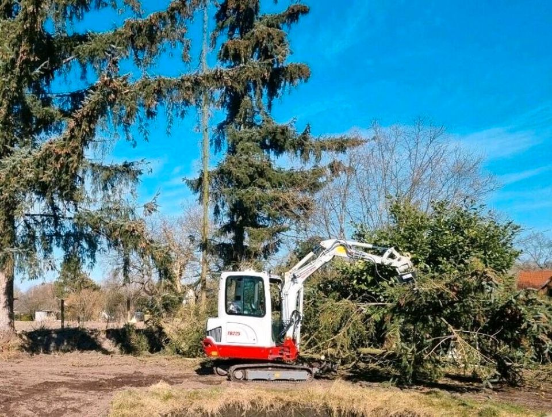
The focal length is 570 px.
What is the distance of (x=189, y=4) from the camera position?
17062mm

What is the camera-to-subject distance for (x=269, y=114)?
21.0 meters

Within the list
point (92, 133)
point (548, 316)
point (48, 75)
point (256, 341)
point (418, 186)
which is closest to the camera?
point (548, 316)

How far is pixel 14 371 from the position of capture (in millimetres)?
12508

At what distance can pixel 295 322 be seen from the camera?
457 inches

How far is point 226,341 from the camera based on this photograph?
36.7ft

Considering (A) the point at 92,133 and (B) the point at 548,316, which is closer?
(B) the point at 548,316

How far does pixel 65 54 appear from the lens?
15.9 m

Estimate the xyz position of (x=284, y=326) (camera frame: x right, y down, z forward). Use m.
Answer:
(0.18, 2.43, 11.61)

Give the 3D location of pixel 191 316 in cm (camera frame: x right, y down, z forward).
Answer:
(-247, 314, 1645)

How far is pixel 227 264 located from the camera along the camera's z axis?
20.6 metres

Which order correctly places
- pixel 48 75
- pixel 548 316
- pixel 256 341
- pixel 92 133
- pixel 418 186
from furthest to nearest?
pixel 418 186, pixel 48 75, pixel 92 133, pixel 256 341, pixel 548 316

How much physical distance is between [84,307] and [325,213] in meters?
10.8

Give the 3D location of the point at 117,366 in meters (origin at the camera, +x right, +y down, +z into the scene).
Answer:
(-3.95, 3.95, 14.12)

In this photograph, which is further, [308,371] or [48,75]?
[48,75]

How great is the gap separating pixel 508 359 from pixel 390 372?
101 inches

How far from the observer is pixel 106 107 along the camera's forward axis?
43.9ft

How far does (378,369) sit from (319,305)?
1.87 m

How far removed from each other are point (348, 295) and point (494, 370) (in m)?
4.04

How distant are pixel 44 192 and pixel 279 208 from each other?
8.39 metres

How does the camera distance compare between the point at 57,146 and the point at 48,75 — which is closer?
the point at 57,146

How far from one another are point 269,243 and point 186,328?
4952mm

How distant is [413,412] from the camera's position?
833 centimetres
